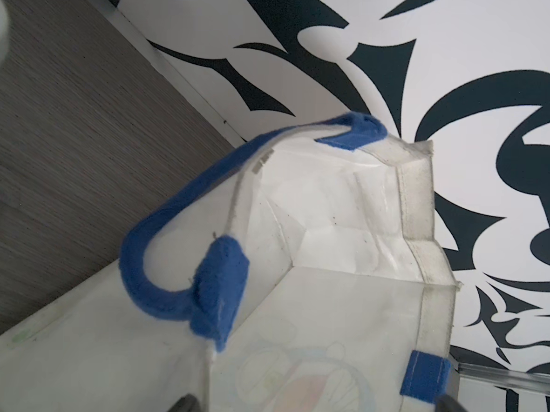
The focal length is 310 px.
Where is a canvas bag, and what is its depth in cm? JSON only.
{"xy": [303, 335], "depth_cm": 32.1}
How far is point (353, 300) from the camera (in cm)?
32.6
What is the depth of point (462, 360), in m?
0.889
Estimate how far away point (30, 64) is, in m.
0.269
